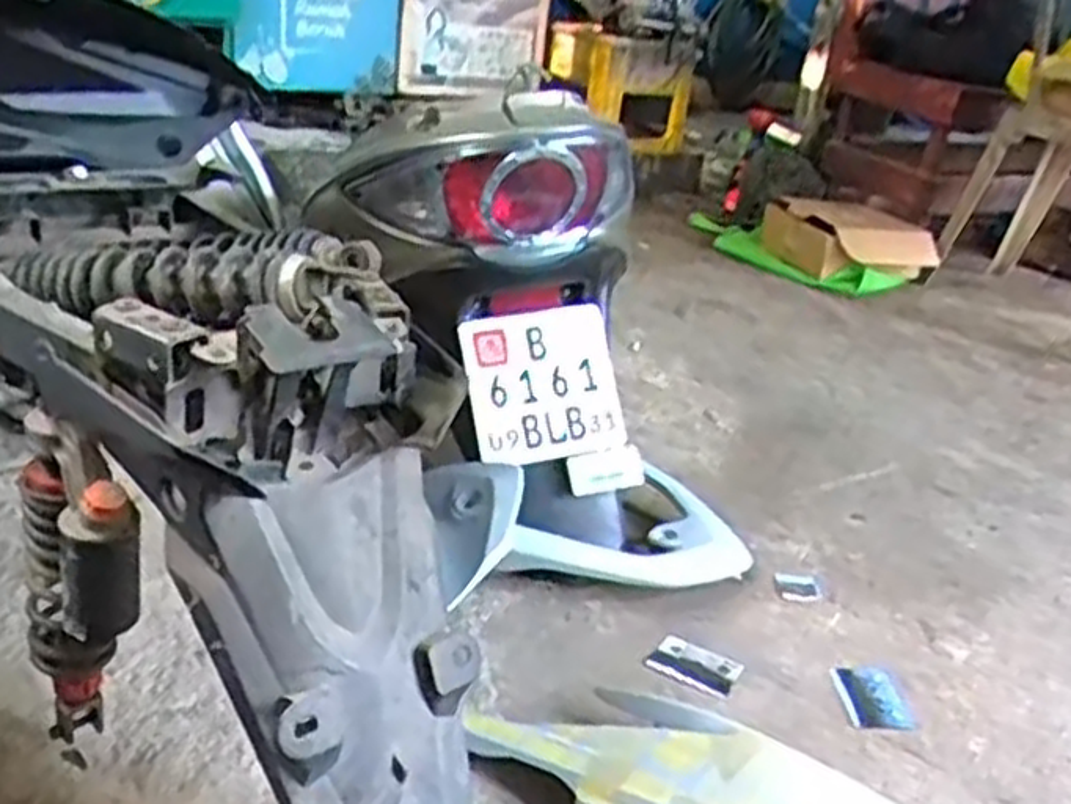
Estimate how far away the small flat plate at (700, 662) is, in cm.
107.1
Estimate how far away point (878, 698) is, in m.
1.044
